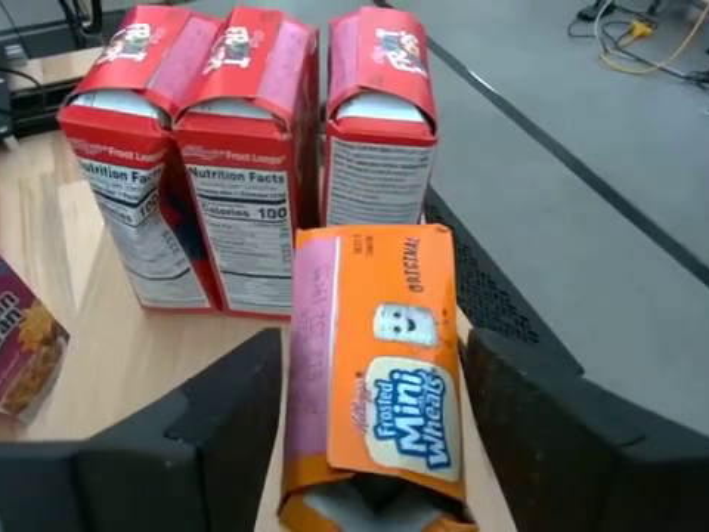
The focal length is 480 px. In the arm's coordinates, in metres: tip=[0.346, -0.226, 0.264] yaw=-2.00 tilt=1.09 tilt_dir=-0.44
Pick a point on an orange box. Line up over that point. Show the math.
Orange box: at (370, 362)
Spot straight below the gripper: (377, 348)
Gap right in the picture ≈ -0.003 m
Gap up in the picture ≈ -0.010 m
Picture right, in the arm's axes = (cos(yaw), sin(yaw)) = (cos(-2.00), sin(-2.00)) = (-0.416, -0.909)
Picture up, in the arm's axes = (-sin(yaw), cos(yaw)) = (0.909, -0.416)
Move = gap right × picture right + gap up × picture up = -0.003 × (-0.416, -0.909) + (-0.010) × (0.909, -0.416) = (-0.008, 0.007) m
Target = tip + move = (0.346, -0.226) + (-0.008, 0.007) = (0.338, -0.219) m
Distance to move = √((-0.008)² + 0.007²) = 0.011 m
Already lined up (within 0.02 m)? 0.011 < 0.02, so yes
